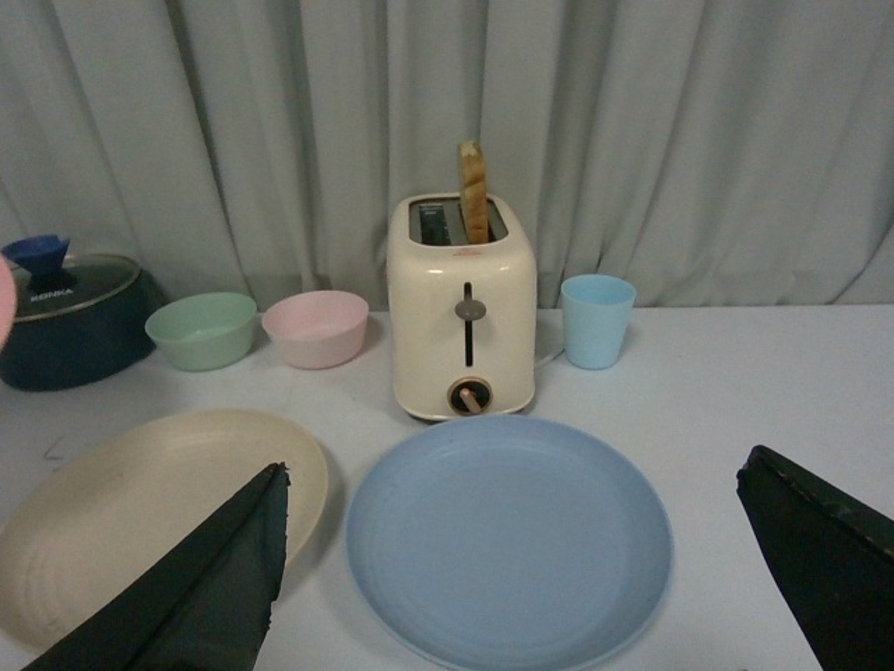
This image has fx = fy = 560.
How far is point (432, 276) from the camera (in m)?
0.46
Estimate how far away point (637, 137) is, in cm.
59.6
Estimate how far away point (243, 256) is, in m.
0.69
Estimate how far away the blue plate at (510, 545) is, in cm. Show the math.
Physical size ~ 22.2 cm
Opposite edges: (347, 543), (671, 543)
Apparent size = 671 - 347 = 324 px
Distance = focal length * physical size / apparent size = 560 * 22.2 / 324 = 38.4 cm
